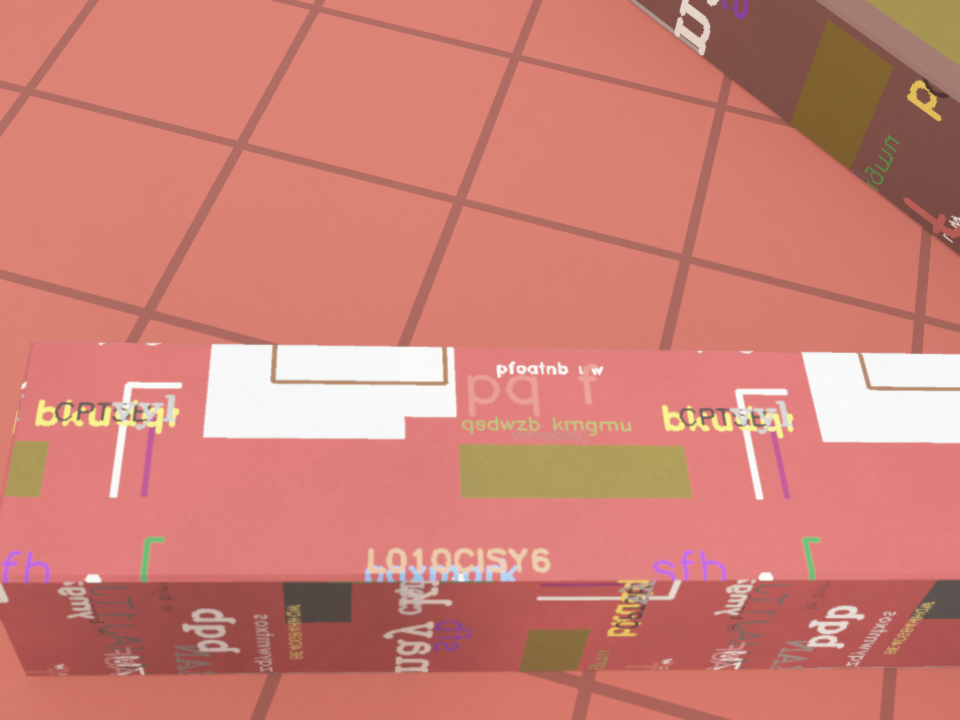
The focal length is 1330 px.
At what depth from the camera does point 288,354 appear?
0.228m

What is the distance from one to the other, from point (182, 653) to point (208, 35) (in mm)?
168

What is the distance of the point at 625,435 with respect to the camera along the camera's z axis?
0.223 m

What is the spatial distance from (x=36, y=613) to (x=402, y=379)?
6.9cm

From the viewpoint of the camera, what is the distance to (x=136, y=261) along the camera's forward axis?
11.15 inches

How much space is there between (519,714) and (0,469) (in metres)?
0.107

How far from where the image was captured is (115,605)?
8.13 inches

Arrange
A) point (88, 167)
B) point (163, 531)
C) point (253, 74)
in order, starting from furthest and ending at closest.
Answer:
point (253, 74)
point (88, 167)
point (163, 531)

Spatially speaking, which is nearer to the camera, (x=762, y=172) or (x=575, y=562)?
(x=575, y=562)

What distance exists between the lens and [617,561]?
209mm

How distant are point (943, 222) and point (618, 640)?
13.7 centimetres

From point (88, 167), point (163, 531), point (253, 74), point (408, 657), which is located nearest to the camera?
point (163, 531)

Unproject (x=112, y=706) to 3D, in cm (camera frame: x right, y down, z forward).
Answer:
(-6.2, 5.8, 22.5)

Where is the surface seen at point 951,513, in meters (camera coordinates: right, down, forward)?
(0.078, 0.025, 0.219)

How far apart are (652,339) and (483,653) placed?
85mm

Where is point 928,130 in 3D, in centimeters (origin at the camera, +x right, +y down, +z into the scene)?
(9.9, -5.1, 29.3)

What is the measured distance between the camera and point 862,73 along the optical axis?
0.300 meters

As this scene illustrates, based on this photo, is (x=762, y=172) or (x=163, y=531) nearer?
(x=163, y=531)

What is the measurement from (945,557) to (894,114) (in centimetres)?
12.2

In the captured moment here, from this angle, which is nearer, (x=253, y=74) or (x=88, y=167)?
(x=88, y=167)

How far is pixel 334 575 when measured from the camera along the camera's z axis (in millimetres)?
203

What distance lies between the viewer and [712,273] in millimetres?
295

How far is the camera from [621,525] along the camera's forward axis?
0.213m
